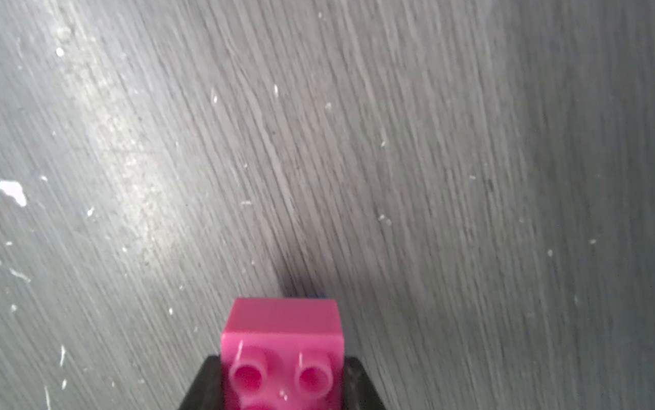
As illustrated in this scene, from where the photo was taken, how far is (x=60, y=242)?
0.382 ft

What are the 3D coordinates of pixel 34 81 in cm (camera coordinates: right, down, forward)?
(-9.4, -3.7, 9.9)

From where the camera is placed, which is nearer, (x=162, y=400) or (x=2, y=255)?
(x=2, y=255)

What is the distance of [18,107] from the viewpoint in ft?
0.33

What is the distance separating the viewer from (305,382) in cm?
8.9

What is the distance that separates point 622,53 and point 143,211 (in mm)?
158

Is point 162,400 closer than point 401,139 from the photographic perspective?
No

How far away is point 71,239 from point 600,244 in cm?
18.4

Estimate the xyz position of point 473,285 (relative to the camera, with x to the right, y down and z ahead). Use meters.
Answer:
(0.051, 0.026, 0.130)

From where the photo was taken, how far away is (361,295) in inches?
5.08

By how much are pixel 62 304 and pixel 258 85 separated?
107 mm

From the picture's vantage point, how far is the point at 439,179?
0.12m

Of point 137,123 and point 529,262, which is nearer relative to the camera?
point 137,123

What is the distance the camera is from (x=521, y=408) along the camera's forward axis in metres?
0.15

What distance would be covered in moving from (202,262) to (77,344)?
0.204 ft

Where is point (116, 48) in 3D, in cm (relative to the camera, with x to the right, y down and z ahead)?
(-6.5, -4.5, 9.8)

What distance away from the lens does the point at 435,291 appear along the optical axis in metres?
0.13

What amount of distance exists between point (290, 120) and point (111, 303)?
0.09 metres

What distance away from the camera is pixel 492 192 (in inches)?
4.71

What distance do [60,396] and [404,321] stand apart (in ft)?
0.47

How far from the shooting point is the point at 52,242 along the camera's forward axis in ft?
0.38
